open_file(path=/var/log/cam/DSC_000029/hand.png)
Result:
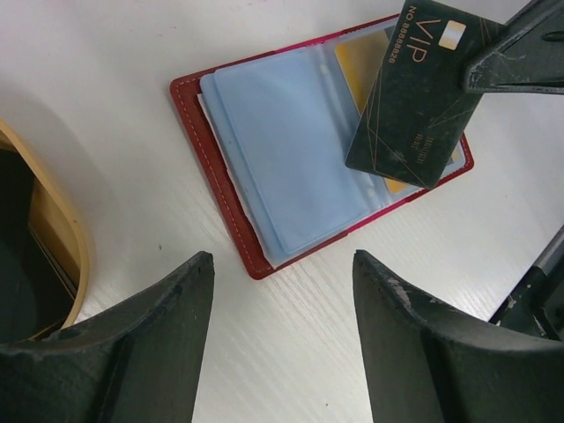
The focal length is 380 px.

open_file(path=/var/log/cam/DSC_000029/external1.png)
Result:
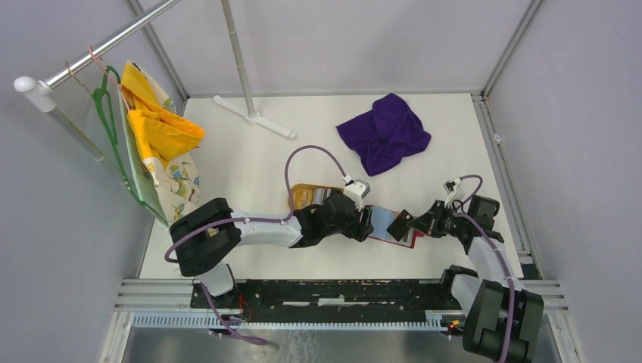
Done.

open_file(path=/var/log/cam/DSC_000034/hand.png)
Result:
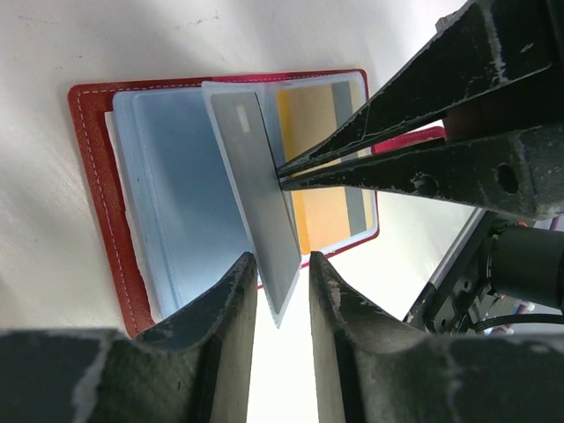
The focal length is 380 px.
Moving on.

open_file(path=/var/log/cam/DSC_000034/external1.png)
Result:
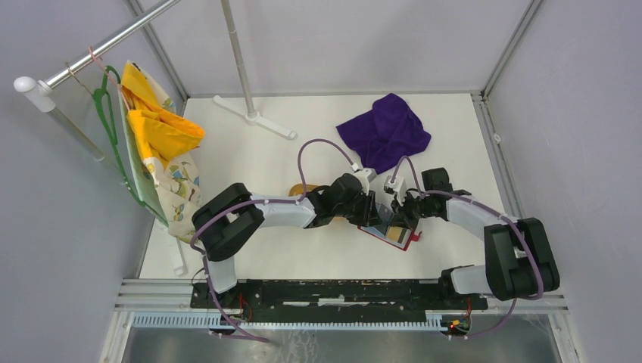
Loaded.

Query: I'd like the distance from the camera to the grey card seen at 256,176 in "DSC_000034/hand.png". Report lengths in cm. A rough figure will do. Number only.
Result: 15
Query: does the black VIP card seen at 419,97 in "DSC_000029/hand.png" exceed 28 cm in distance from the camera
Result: Nope.
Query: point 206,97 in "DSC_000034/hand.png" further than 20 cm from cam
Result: Nope.
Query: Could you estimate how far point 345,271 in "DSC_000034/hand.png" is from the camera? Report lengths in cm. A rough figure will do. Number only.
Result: 24
